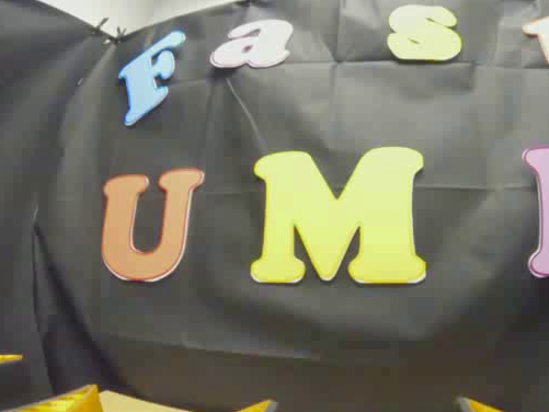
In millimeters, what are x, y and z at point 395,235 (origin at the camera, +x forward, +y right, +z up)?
(647, 233, -62)

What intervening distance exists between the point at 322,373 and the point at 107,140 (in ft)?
3.042

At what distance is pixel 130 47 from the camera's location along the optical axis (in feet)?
3.595

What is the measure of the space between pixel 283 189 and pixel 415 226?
288mm

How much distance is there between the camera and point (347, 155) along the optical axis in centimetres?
73.0

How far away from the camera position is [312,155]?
75.4 centimetres

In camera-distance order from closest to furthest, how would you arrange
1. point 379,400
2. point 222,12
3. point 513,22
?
1. point 379,400
2. point 513,22
3. point 222,12

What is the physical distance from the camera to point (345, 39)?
844 millimetres

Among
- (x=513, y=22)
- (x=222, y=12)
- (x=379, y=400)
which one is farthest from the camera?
(x=222, y=12)

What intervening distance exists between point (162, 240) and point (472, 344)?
727 mm

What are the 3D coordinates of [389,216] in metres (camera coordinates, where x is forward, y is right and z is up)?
(0.662, 0.225, -0.021)

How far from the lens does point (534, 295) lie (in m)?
0.533

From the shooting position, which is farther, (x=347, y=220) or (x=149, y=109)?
(x=149, y=109)

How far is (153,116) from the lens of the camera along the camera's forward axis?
928 millimetres

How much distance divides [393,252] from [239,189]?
1.216 ft

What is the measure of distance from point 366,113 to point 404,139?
11.5 cm

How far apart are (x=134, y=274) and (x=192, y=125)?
43.7 cm

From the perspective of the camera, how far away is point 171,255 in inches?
30.75

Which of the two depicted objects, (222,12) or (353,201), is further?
(222,12)

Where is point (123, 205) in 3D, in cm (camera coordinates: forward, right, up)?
(87.4, -40.4, 1.6)

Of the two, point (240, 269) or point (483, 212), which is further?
point (240, 269)

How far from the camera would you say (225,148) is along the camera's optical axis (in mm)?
830

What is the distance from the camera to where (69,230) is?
909 millimetres
